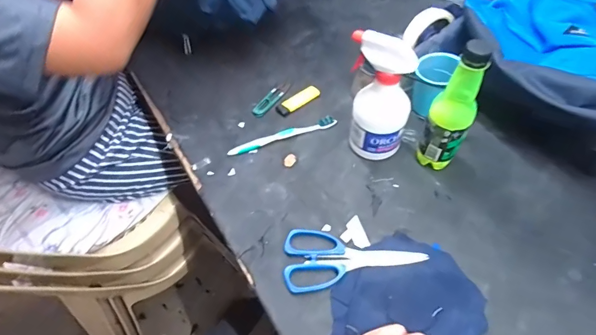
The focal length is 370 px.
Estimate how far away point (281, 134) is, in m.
0.589
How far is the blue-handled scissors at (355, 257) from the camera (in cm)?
48.0
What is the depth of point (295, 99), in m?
0.634
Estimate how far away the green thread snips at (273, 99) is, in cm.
64.3
